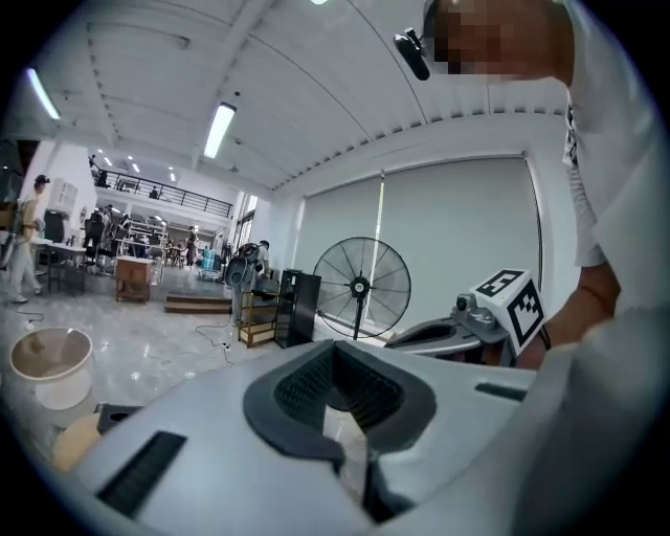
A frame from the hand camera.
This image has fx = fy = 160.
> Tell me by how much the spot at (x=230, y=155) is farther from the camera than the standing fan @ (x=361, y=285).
roughly 1.06 metres
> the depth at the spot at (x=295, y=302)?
roughly 1.93 metres
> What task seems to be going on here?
Someone seems to be handling a gripper device with black-and-white markers, but no particular object is being gripped, so the exact task is unclear.
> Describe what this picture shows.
A wide fisheye view from a grey gripper shows a person in a light top close by on the right with a marker-covered device, a large round fan in front of pale blinds, a whitish bucket on the left, and other people and equipment farther back in a big hall.
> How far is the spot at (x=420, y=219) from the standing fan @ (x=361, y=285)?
roughly 1.13 metres
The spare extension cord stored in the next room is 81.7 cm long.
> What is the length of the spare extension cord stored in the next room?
81.7 cm
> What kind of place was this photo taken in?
It is a large indoor hall with white walls, a shiny pale floor and an upper level with a railing.
